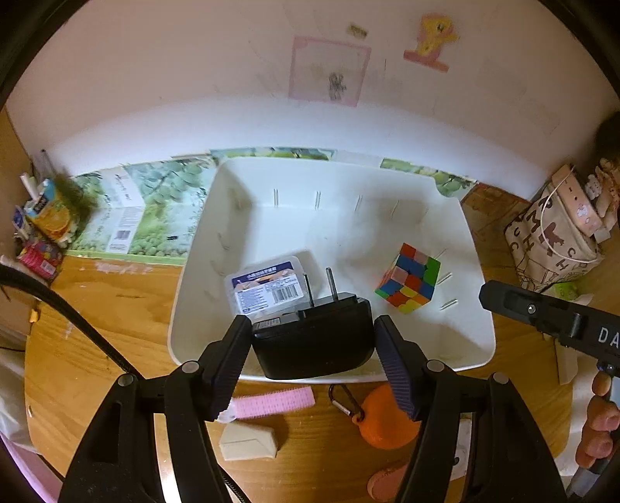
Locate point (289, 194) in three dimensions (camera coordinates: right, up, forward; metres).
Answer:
(-0.030, 0.088, 0.316)

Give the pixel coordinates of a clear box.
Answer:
(267, 288)

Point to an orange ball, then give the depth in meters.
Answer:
(388, 422), 0.176 meters

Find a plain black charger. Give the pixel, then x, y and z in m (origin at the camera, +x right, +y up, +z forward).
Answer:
(314, 341), at (0.002, -0.036, 0.101)

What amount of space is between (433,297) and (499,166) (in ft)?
0.71

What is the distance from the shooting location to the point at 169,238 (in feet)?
0.99

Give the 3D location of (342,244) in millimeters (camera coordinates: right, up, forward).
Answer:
(42, 19, 315)

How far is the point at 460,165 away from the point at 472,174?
0.03 metres

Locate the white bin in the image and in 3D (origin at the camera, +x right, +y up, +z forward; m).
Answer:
[457,348], at (0.175, -0.107, 0.230)

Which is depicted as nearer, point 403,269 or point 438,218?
point 403,269

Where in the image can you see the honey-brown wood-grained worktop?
[93,351]

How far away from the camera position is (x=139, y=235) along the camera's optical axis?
0.30 metres

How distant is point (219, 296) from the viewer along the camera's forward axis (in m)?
0.26

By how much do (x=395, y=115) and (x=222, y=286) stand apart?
27.8 cm

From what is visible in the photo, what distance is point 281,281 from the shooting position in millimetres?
248

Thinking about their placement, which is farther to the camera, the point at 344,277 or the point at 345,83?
the point at 344,277

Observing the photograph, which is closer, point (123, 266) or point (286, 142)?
point (286, 142)

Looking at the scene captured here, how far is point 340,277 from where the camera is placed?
0.29 metres

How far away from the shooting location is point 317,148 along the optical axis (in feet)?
0.84

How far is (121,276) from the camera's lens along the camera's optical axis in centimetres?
26.6

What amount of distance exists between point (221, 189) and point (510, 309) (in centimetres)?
29.9

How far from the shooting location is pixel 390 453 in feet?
0.63

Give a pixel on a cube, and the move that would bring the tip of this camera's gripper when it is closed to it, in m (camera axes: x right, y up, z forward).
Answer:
(409, 279), offset (0.105, 0.013, 0.108)
